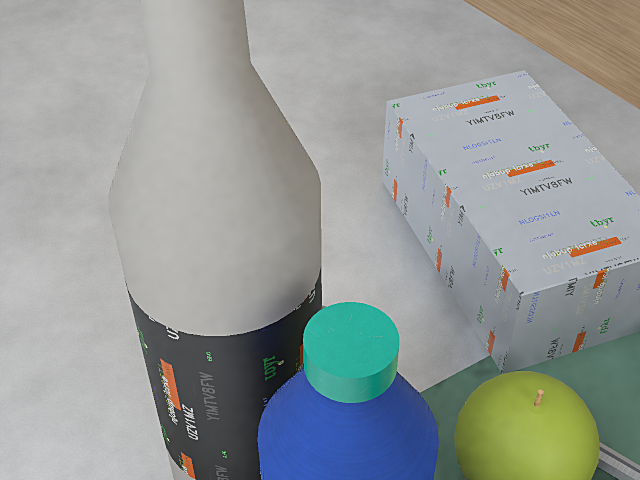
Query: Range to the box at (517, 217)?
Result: It's roughly 0.472 m from the lens.
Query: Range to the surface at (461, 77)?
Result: It's roughly 0.681 m from the lens.
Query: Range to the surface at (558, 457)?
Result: It's roughly 0.384 m from the lens.
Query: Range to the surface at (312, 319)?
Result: It's roughly 0.277 m from the lens.
